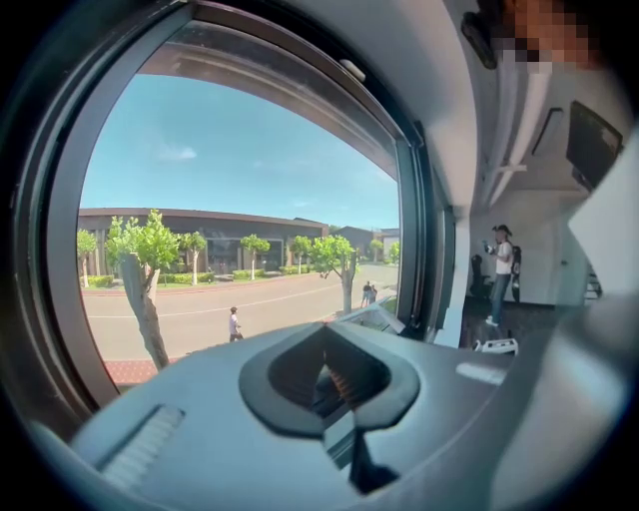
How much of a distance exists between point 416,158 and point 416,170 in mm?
54

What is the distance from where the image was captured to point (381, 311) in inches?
13.41

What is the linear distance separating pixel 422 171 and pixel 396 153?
0.131 m

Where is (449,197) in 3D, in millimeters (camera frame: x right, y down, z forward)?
(1265, -537, 1144)

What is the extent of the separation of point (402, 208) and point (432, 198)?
0.126 metres

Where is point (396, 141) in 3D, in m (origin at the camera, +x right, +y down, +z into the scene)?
(0.318, -0.456, 0.494)

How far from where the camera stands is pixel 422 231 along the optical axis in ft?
1.604

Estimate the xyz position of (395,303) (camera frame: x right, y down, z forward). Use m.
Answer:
(0.313, 0.211, 0.560)

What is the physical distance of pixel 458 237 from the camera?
184.3cm

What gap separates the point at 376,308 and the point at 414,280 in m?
0.275

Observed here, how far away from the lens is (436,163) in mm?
692

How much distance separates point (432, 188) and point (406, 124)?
25.6 centimetres

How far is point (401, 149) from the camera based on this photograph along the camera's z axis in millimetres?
495

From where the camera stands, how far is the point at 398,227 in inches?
21.45

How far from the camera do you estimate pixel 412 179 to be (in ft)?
1.583

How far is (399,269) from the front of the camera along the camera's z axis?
1.798 ft

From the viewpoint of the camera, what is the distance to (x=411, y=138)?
0.404 metres
